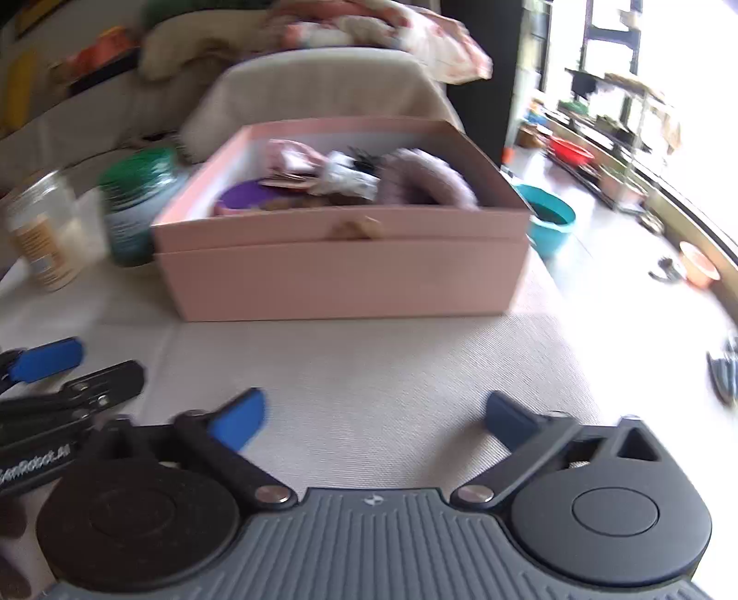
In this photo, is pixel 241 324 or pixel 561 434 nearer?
pixel 561 434

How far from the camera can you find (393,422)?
0.482 ft

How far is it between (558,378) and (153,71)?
44.70 inches

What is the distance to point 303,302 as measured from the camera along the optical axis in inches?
7.02

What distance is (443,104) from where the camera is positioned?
0.325 metres

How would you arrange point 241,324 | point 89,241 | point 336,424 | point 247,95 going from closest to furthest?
point 336,424 < point 241,324 < point 89,241 < point 247,95

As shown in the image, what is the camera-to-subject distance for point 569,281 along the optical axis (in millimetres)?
1087

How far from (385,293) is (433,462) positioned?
8.7cm

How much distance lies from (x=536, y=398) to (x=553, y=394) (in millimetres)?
11

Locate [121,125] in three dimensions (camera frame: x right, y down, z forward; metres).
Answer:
(-0.814, -0.598, 0.771)

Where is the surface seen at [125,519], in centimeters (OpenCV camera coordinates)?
(-4.3, 3.6, 4.0)

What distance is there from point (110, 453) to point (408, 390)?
127mm

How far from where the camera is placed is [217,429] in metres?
0.087

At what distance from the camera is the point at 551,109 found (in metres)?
2.364

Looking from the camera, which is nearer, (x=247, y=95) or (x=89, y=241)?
(x=89, y=241)

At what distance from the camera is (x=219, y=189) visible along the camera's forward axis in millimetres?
216

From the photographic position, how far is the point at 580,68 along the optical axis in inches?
74.78

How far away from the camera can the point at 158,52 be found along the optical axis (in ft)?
2.023

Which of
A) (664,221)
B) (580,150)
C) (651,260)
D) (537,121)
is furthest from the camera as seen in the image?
(537,121)

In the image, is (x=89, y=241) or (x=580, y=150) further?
(x=580, y=150)

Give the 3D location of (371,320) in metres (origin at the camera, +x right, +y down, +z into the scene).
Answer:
(-0.001, 0.005, 0.190)

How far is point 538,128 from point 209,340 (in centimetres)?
302.9

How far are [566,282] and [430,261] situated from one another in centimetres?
112.9
